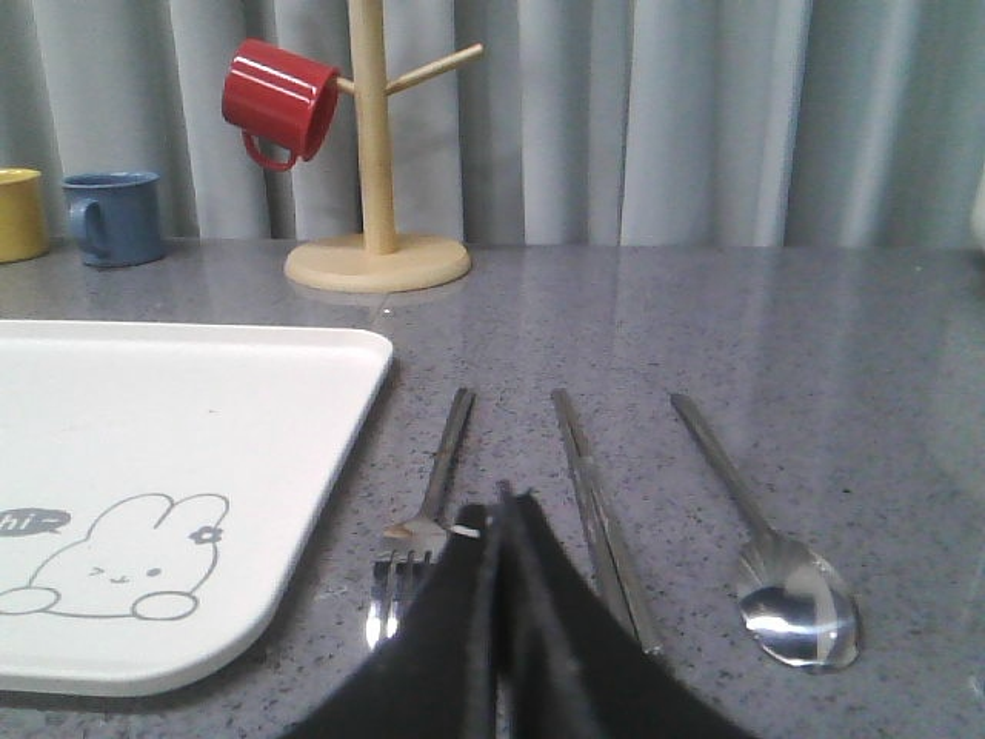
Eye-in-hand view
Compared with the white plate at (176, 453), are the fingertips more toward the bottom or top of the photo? The fingertips are nearer the bottom of the photo than the white plate at (176, 453).
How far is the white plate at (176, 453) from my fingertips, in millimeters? roughly 263 mm
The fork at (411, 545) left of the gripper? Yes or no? Yes
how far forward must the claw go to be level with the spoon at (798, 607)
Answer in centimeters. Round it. Roughly 10 cm.
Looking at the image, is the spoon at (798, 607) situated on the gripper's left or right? Pretty sure it's right.
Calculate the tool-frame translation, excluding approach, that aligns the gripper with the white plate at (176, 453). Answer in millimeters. The gripper should go 143 mm to the left and 90 mm down.
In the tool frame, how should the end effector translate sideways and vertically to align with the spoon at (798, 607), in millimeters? In gripper coordinates, pointing the fingers straight at the spoon at (798, 607) calls for a shift of 96 mm to the right and 92 mm down.
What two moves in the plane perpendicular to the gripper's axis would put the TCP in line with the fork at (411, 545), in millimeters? In the gripper's own frame, pointing the fingers straight at the fork at (411, 545) calls for a shift of 32 mm to the left and 92 mm down.
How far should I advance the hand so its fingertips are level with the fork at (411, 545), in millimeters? Something like 135 mm.
